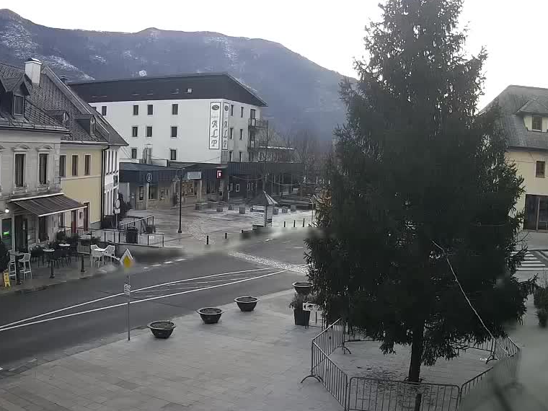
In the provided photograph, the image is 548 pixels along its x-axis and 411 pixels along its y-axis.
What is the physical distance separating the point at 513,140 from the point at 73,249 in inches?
1037

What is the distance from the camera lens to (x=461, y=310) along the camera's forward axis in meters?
11.6

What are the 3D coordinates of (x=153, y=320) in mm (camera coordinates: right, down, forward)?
(-4380, 4172, 20802)

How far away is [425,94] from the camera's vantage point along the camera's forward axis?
12093 mm

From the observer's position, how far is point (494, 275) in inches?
460

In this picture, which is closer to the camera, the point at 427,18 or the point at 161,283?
the point at 427,18

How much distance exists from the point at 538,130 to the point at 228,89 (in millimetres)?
40645

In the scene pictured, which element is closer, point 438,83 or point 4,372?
point 438,83

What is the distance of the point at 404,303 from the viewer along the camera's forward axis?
11.6 meters

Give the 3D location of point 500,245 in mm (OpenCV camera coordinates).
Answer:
(4374, 783, 11841)

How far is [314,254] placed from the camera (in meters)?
12.7

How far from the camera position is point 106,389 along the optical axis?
45.5 ft

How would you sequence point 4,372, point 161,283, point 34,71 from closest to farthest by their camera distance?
point 4,372, point 161,283, point 34,71

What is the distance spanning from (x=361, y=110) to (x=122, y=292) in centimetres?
1586

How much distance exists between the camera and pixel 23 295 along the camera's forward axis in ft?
77.4

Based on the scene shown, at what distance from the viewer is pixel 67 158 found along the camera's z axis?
36818 millimetres

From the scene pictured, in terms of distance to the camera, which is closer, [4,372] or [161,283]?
[4,372]

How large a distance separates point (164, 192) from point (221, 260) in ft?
94.5

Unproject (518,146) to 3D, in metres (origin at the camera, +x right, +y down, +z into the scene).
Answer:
(14.46, -3.52, 36.46)

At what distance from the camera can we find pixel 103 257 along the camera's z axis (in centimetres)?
3131

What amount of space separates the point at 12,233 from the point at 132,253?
7855 millimetres

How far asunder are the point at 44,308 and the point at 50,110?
64.6 ft

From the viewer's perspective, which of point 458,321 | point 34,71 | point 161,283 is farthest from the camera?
point 34,71
